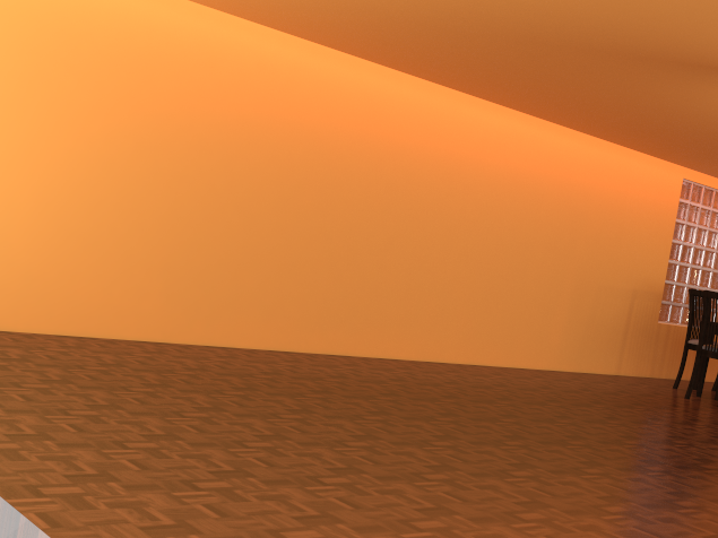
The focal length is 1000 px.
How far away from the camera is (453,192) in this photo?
21.9 ft

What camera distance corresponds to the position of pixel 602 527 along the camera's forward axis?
2.96 meters

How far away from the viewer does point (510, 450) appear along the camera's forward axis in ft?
13.0

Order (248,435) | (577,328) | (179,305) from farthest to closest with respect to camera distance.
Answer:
(577,328) > (179,305) > (248,435)

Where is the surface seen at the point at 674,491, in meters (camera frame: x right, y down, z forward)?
(1.18, 0.83, 3.67)

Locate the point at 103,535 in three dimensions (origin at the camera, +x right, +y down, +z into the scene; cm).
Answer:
(-55, 57, 221)

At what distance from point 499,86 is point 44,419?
3326 mm

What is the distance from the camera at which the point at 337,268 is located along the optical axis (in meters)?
6.15

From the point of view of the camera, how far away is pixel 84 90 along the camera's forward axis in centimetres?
504

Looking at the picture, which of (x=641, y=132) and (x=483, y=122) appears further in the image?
(x=483, y=122)

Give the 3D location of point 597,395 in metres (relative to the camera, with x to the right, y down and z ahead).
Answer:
(1.55, 0.82, 6.41)

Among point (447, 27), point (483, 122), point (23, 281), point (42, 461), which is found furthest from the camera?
point (483, 122)

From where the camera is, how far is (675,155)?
7.03 meters

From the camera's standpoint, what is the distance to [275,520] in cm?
251

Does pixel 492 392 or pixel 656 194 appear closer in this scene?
pixel 492 392

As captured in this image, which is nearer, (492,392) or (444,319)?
(492,392)

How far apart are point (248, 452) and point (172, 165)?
254cm

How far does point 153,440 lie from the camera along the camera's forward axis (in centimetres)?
317

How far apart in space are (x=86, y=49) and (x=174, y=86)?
1.64 ft

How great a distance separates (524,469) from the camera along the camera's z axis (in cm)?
363

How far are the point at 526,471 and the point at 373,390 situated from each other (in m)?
1.50

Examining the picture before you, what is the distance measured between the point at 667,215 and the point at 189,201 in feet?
14.6

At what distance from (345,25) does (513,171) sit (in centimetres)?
258
